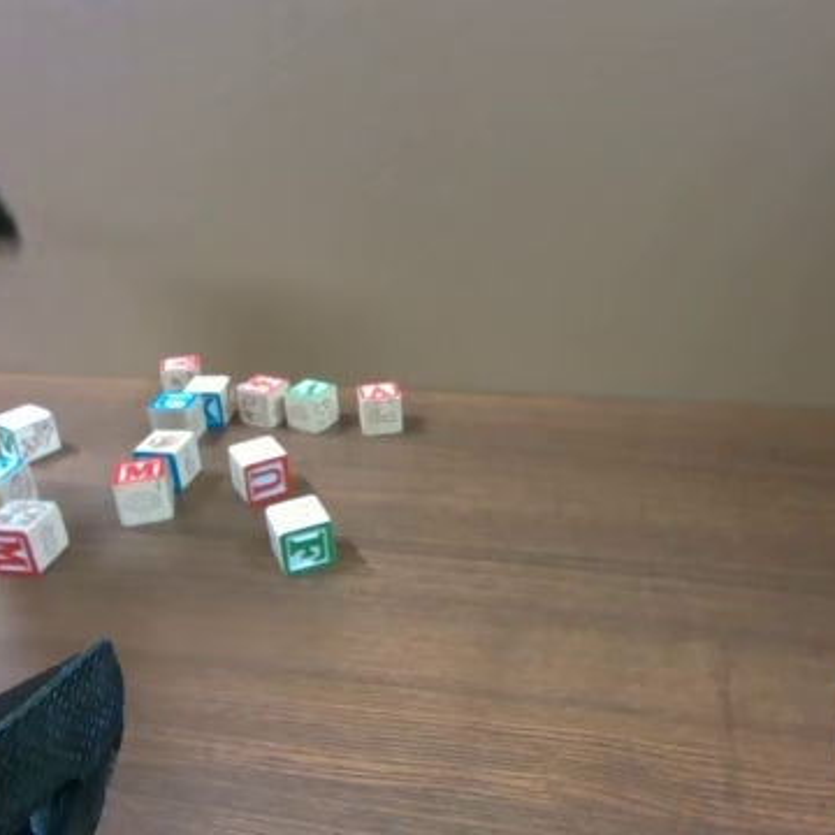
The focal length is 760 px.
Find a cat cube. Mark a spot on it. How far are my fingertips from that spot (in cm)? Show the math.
Where the fingertips would meet: at (482, 692), depth: about 9.5 cm
Cat cube: at (302, 541), depth: about 41.0 cm
Ahead = object depth - fingertip depth = 41.0 - 9.5 = 31.5 cm
Right of the fingertips: about -9.9 cm
Down from the fingertips: about 3.4 cm
Distance = sqrt(ahead^2 + right^2 + down^2) = sqrt(31.5^2 + (-9.9)^2 + 3.4^2) = 33.2 cm
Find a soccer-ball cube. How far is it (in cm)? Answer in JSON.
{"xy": [24, 430], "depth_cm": 52.2}
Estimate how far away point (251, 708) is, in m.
0.331
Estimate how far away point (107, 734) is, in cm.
9.2
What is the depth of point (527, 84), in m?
0.533
